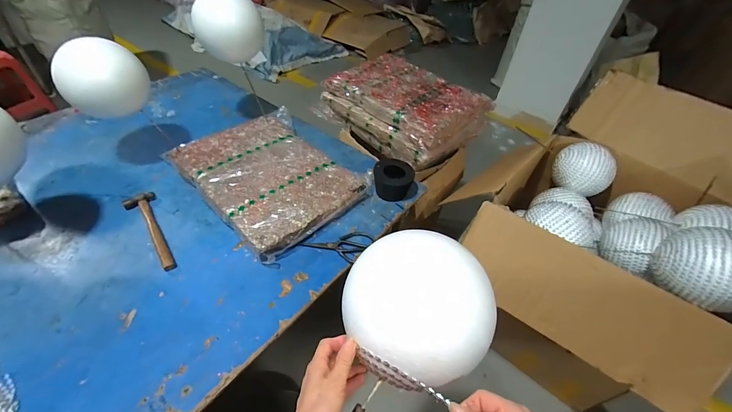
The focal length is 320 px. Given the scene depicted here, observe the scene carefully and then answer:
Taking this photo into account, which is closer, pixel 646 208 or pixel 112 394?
pixel 112 394

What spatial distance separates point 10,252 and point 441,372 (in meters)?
1.01

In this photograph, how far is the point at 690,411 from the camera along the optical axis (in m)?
0.77

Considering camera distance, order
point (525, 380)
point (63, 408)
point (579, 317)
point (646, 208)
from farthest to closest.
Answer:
point (525, 380) > point (646, 208) > point (579, 317) > point (63, 408)

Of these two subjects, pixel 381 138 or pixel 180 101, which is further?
pixel 180 101

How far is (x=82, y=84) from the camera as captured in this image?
79.9 cm

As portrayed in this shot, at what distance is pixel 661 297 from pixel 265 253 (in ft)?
3.24

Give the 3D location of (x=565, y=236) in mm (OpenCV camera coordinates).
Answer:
(579, 89, 939)

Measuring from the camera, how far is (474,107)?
46.47 inches

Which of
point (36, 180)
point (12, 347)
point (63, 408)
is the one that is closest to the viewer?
point (63, 408)

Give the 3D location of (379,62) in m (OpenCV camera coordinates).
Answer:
(0.059, -0.615, 1.384)

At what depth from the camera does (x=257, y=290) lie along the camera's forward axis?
0.73 meters

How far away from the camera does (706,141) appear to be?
1.26 m

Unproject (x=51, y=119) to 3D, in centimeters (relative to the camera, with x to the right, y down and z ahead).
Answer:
(-111.3, -30.5, 114.4)

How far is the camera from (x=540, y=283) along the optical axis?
2.926 ft

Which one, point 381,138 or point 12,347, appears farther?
point 381,138

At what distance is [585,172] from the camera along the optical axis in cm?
118.2

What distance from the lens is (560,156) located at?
121.9 centimetres

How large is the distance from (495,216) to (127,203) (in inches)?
40.44

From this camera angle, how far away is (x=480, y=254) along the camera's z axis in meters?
0.96

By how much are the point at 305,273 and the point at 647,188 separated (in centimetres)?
133.0

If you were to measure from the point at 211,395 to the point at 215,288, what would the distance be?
0.735 feet

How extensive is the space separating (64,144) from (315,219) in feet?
3.05
